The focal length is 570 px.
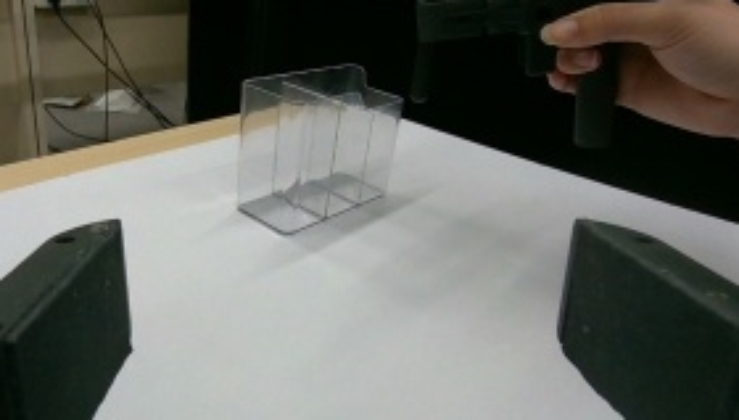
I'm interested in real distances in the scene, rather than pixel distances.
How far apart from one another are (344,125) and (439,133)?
31.4 cm

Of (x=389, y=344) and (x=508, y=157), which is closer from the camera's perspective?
(x=389, y=344)

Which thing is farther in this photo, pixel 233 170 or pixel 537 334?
pixel 233 170

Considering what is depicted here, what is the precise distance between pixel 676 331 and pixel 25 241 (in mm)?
387

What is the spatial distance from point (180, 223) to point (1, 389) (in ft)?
1.231

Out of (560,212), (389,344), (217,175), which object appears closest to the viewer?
(389,344)

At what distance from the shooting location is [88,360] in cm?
7.3

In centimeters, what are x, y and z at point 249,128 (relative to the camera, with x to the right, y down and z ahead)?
(-8.8, -6.0, 41.0)

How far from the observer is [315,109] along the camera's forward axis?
0.388 meters

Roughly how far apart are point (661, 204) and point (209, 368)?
19.93 inches

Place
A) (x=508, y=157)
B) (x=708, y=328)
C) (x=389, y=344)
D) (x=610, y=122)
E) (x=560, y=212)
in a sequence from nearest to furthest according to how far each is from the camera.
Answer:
1. (x=708, y=328)
2. (x=389, y=344)
3. (x=610, y=122)
4. (x=560, y=212)
5. (x=508, y=157)

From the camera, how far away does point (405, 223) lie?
1.571 ft

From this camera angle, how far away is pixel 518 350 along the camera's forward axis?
35.1cm

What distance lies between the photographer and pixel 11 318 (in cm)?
5.9

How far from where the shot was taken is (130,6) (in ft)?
5.410

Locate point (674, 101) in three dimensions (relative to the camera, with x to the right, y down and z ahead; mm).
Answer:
(185, -66, 373)

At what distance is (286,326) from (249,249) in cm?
8.6

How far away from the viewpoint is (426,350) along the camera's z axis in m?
0.335

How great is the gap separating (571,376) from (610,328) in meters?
0.262

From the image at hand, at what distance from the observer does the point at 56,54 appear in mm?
1550

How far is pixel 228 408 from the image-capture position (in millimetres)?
268

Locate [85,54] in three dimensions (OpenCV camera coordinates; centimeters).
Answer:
(-84.4, -46.5, 161.4)

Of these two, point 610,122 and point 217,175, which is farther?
point 217,175
